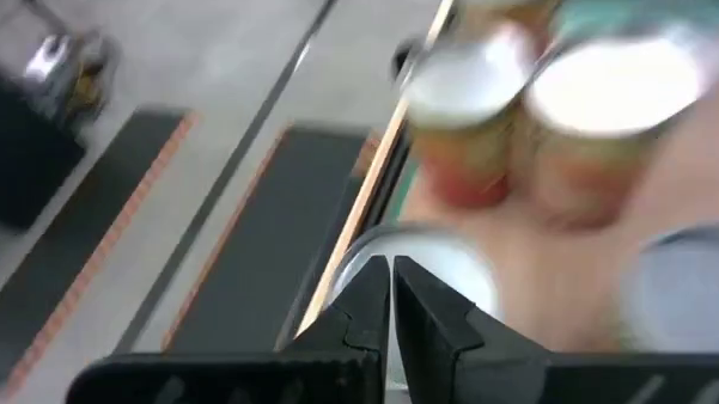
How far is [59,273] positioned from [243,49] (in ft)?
4.872

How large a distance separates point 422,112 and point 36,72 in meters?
3.207

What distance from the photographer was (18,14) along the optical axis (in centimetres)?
306.0

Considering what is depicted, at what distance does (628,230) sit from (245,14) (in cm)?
266.6

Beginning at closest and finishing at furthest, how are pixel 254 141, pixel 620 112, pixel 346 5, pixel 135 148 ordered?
pixel 620 112 < pixel 254 141 < pixel 135 148 < pixel 346 5

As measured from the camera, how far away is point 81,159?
6.935ft

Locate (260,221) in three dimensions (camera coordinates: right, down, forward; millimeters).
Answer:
(-396, 79, 1539)

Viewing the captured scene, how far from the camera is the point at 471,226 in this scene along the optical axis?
266 mm

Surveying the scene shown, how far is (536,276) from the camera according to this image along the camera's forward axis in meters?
0.238

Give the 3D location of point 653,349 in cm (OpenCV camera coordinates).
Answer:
(10.3, 5.2, 13.6)

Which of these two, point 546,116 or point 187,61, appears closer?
point 546,116

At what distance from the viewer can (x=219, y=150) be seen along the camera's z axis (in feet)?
6.082

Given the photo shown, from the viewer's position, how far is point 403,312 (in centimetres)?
8.7

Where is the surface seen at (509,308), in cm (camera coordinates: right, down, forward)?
(9.0, 6.4, 23.2)

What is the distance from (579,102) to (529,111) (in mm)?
23

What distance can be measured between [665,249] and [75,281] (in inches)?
81.27

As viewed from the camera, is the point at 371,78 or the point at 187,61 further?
the point at 187,61

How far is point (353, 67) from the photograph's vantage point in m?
1.906

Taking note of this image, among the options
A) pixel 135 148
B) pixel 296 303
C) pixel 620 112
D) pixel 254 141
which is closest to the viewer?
pixel 620 112

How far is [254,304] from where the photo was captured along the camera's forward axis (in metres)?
1.364

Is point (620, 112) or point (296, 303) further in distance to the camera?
point (296, 303)

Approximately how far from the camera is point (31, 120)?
74.00 inches

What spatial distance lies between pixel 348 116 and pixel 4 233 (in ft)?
6.194
